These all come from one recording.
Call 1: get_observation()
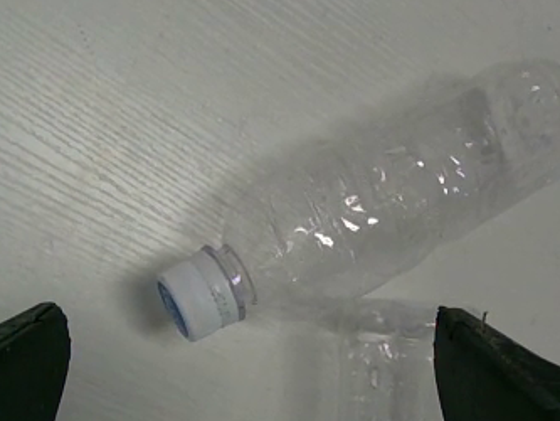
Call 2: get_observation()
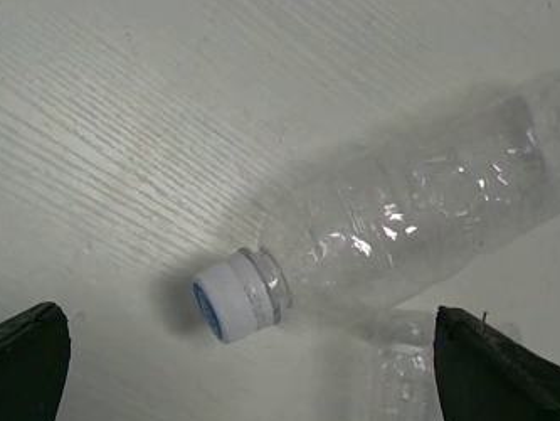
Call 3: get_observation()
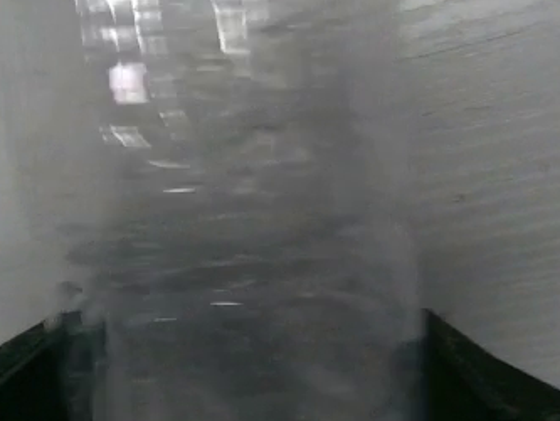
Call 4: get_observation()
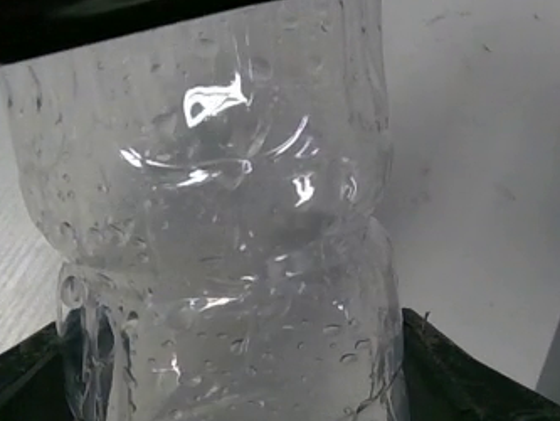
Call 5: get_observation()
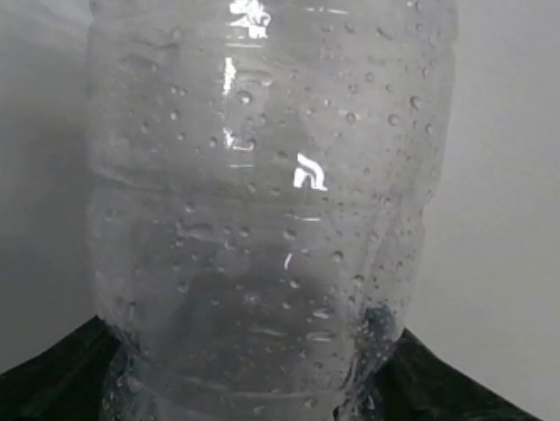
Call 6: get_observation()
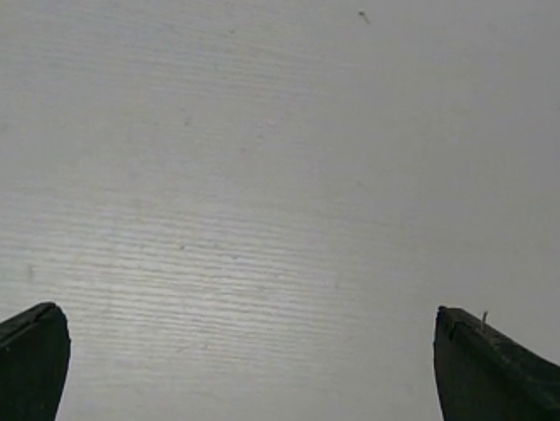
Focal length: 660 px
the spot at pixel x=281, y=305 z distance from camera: 0.363 metres
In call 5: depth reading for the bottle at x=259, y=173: 0.121 metres
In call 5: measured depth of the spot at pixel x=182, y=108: 0.121 metres
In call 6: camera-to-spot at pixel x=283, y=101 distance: 0.399 metres
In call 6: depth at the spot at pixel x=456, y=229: 0.406 metres
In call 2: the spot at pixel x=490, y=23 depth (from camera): 0.345 metres
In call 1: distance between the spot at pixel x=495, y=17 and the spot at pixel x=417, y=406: 0.211 metres
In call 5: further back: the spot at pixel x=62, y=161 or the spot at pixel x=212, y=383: the spot at pixel x=62, y=161
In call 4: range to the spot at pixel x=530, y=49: 0.423 metres
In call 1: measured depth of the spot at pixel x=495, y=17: 0.364 metres
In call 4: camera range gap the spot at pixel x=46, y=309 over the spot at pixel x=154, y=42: 0.096 metres
